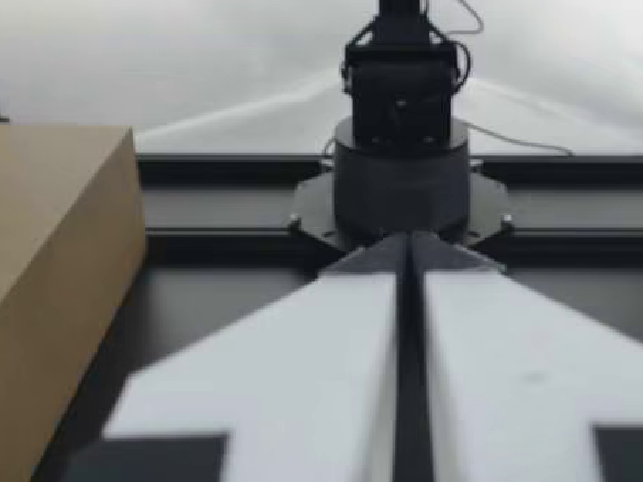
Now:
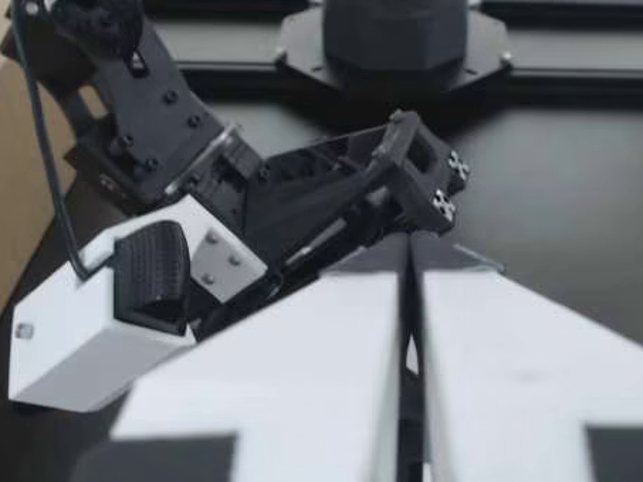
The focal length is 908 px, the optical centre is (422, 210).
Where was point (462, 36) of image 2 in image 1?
[465, 200]
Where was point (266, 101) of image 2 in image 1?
[277, 265]
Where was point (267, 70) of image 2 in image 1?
[280, 235]
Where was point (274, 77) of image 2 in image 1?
[286, 242]
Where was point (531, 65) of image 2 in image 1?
[532, 226]
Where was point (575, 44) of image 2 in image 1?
[573, 203]
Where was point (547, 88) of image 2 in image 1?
[547, 248]
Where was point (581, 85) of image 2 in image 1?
[579, 245]
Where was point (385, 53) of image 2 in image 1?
[393, 218]
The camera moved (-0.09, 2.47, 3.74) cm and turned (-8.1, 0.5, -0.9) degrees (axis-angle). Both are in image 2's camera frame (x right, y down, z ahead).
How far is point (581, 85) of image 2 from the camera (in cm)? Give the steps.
Same point in image 1: (579, 245)
Lens distortion: small
Corrected for the turn = (579, 245) rotated by (8.1, -0.5, 0.9) degrees = (572, 119)
Parallax in y = 119 - 85 = 34 px
Pixels from centre = 119 - 210 = -91 px
Depth = (focal length · move down - pixels from centre · move ahead) / parallax = (908 · 2.47 - (-91) · 3.74) / 34 = (2242.76 - (-340.34)) / 34 = 2583.1 / 34 = 76.0 cm
